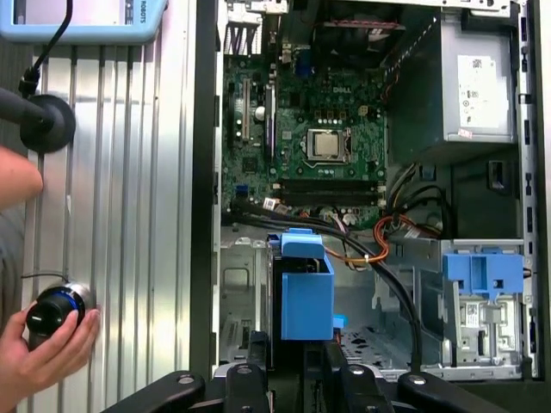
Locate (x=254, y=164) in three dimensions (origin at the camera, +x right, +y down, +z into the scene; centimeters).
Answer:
(-3.0, -6.5, 48.0)

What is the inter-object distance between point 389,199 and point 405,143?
0.271 feet

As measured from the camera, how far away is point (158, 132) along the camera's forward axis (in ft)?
1.611

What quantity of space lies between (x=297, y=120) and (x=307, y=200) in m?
0.116

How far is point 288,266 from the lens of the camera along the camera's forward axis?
13.8cm

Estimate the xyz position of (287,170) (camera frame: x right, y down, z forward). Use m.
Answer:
(0.016, -0.057, 0.484)

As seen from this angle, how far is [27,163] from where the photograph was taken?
44.8 cm

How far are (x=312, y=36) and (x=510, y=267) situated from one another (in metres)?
0.346

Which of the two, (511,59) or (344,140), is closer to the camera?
(511,59)

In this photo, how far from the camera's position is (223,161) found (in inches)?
18.83

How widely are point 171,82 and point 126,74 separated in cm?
6.7

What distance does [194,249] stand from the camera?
12.44 inches

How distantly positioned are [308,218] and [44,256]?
37.1 centimetres

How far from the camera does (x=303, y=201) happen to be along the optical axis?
1.568 ft

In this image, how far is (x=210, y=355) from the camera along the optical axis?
314mm

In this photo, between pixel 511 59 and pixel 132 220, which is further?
pixel 132 220

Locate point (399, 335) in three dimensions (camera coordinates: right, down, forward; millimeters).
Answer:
(161, 163, 443)

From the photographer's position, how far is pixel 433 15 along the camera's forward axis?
36.9 centimetres

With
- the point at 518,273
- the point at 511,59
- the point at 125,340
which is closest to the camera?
the point at 518,273

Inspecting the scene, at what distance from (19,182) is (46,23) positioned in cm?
22.7

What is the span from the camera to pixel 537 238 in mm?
347

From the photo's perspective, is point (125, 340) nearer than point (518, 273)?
No

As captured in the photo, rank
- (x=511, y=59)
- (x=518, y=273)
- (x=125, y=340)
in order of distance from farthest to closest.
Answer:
(x=125, y=340) → (x=511, y=59) → (x=518, y=273)
